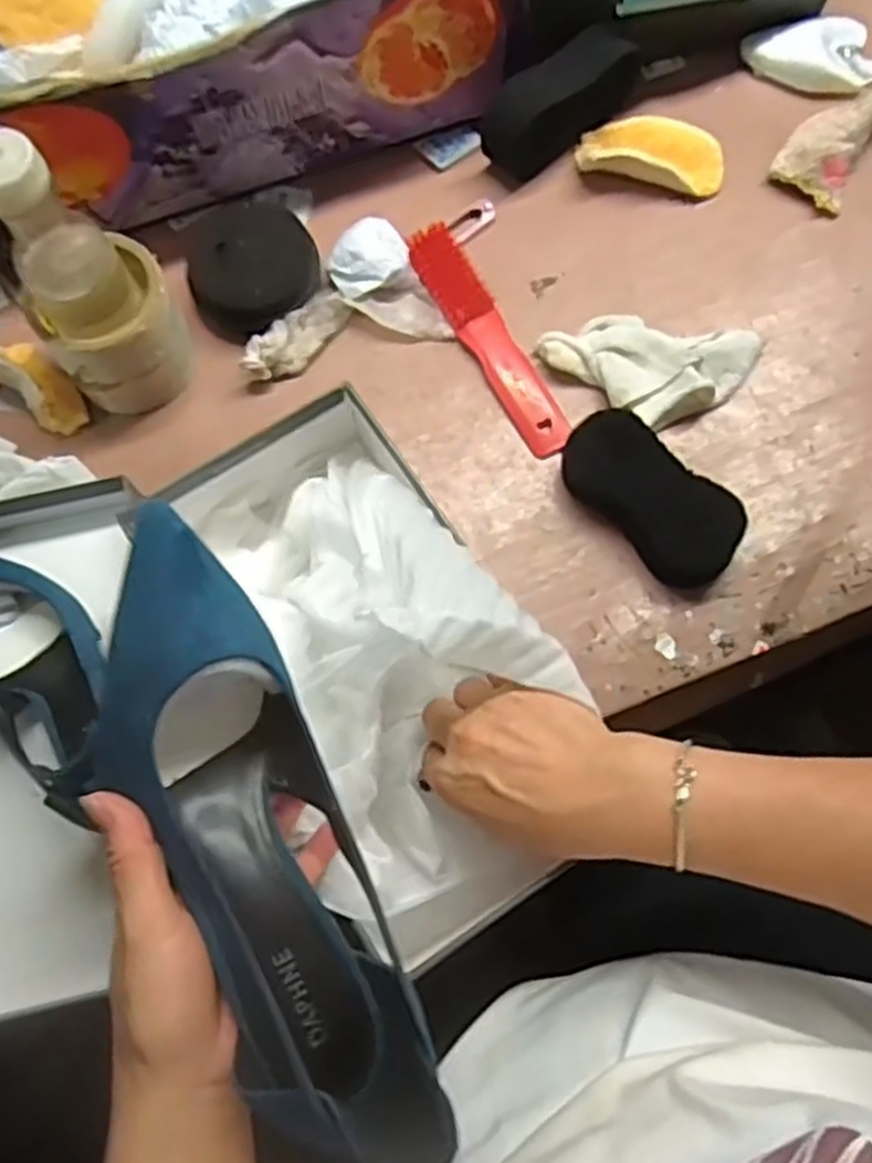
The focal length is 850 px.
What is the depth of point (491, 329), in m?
0.602
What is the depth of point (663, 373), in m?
0.579
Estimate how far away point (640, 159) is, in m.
0.622
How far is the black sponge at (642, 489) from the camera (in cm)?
55.7
